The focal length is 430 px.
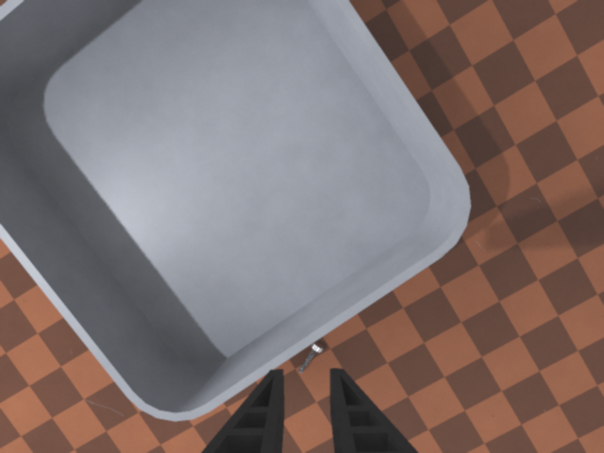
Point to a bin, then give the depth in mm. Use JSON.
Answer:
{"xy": [212, 182], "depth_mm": 339}

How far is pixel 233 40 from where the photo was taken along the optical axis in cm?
32.4

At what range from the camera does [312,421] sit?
0.366 meters

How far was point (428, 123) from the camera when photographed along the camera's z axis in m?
0.258

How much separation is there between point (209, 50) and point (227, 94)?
35 mm

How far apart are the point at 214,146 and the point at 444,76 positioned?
0.184 metres

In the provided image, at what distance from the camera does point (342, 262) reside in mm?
343

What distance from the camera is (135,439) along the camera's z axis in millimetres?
374

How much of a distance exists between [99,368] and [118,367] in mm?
95

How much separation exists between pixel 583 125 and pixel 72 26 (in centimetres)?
38.4

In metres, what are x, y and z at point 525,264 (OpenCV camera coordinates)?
(0.177, 0.030, 0.341)

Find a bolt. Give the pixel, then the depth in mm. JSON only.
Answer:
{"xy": [311, 354], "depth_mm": 351}

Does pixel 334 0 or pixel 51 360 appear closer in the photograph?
pixel 334 0

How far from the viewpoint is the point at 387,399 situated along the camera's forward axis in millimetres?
360

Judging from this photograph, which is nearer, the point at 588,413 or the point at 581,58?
the point at 581,58

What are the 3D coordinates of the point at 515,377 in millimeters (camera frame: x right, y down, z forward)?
(176, 125, 354)

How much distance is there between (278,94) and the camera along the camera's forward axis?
0.328 m

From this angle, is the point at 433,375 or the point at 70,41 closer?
the point at 70,41

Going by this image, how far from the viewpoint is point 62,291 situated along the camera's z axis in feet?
0.945
